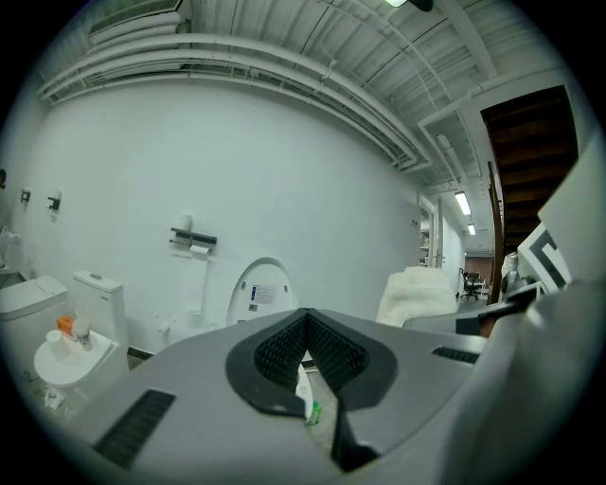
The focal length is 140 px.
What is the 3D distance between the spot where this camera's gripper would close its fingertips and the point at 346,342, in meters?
0.047

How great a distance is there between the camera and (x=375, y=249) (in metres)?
1.448

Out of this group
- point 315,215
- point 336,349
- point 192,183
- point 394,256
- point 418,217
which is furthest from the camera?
point 418,217

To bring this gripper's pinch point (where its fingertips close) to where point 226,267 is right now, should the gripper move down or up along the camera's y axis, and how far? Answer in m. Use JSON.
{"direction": "down", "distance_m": 0.118}

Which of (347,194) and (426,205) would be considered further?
(426,205)

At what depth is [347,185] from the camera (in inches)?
52.58

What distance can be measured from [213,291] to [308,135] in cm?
153.7

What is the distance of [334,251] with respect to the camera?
1.224 m

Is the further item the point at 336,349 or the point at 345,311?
the point at 345,311

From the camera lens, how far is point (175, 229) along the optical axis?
2.228 feet

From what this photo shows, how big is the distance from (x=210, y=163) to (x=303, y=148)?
790 millimetres

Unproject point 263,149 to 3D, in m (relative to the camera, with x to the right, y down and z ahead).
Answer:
(-0.318, -0.750, 1.012)

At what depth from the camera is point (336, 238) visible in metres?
1.240

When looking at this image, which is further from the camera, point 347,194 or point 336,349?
point 347,194

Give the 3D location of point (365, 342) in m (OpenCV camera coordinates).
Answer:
(0.031, 0.051, 0.060)

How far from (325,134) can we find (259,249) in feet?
4.362

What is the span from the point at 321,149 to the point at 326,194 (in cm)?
48.2

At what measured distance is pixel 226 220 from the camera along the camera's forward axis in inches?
35.25

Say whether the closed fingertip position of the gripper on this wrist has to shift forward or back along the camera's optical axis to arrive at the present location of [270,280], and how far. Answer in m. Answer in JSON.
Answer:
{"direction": "forward", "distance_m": 0.738}

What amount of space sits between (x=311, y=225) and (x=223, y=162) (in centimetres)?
82.8

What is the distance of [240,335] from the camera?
0.068m

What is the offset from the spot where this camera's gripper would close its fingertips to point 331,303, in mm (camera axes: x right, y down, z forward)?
(247, 494, 1084)

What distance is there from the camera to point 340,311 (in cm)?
122.8

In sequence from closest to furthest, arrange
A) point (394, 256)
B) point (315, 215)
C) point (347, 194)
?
1. point (315, 215)
2. point (347, 194)
3. point (394, 256)

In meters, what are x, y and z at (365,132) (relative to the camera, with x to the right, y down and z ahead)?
(0.708, -1.261, 1.323)

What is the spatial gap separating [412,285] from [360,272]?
4.303 ft

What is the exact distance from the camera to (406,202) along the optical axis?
1.814 m
